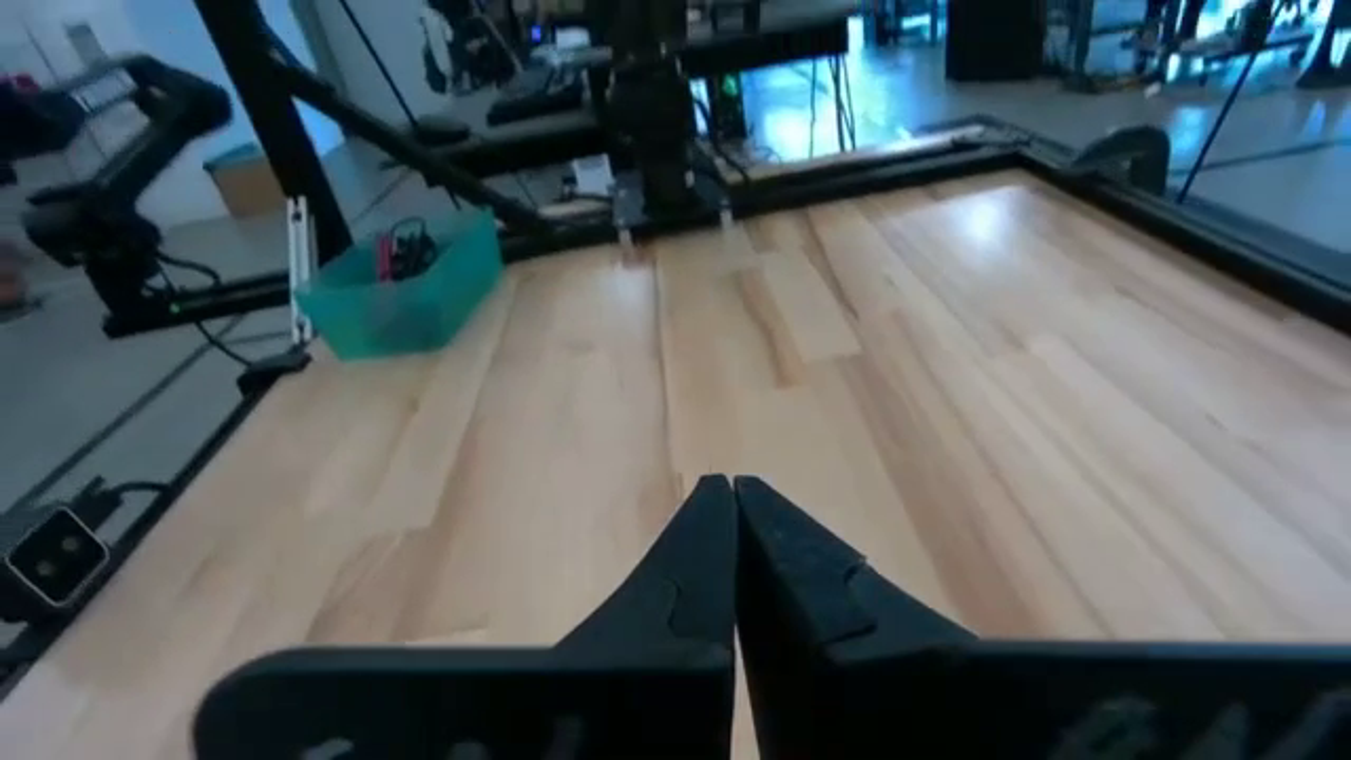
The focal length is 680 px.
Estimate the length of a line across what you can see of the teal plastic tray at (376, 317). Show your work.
True size ≈ 18.6 cm
Edges: (308, 317), (501, 270)
Size in the image = √((501 - 308)² + (317 - 270)²) = 199 px
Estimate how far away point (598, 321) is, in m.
0.576
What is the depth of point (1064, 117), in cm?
372.6
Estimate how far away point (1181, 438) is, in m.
0.342
